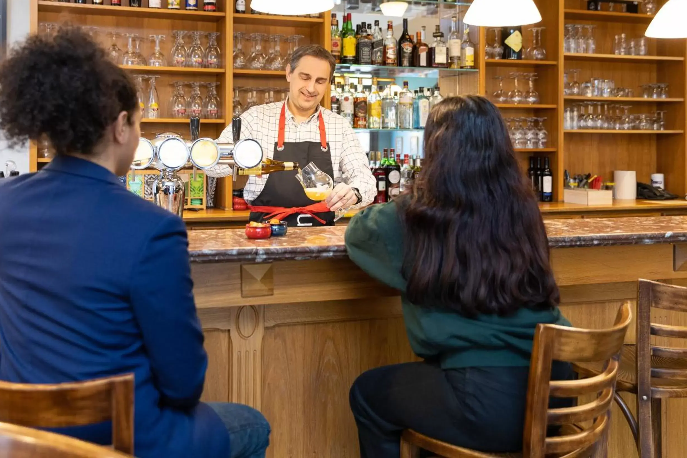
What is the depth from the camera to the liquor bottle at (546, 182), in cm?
485.9
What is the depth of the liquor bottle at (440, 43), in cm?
466.0
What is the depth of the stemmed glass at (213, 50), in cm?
429.7
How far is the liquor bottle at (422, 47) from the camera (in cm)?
468.4
